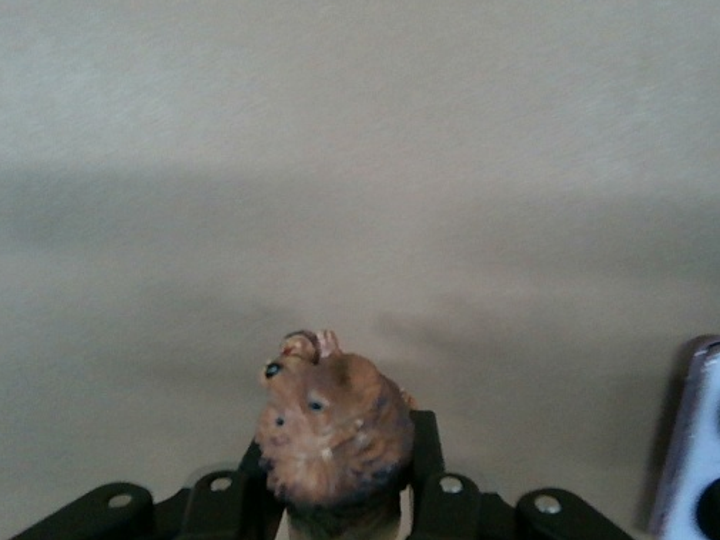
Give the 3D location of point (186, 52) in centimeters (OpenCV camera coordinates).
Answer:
(-6.4, -8.1, 20.5)

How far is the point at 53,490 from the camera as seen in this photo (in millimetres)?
246

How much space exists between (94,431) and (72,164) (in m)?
0.111

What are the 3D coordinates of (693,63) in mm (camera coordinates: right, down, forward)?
(119, -74, 188)

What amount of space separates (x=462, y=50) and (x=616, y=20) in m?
0.055

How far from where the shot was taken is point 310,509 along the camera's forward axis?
116mm

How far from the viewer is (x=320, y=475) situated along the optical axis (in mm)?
113

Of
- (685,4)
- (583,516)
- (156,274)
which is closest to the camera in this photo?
(583,516)

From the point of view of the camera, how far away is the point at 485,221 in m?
0.206

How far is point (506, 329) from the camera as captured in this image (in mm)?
213

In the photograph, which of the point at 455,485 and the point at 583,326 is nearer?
the point at 455,485

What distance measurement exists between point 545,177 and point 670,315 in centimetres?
7.3

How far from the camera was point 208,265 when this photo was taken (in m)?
0.220

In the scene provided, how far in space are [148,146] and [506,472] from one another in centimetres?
19.2

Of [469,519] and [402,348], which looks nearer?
[469,519]

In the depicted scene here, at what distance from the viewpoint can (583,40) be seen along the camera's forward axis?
0.625 feet

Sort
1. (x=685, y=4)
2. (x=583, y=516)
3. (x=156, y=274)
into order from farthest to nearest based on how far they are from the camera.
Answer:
(x=156, y=274)
(x=685, y=4)
(x=583, y=516)

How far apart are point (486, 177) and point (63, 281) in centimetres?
17.3

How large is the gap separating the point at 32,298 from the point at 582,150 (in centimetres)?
22.4

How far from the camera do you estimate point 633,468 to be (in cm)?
22.0

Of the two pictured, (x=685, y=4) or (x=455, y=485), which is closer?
(x=455, y=485)

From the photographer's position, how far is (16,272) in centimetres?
22.8

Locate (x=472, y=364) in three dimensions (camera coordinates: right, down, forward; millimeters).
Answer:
(45, 37, 217)
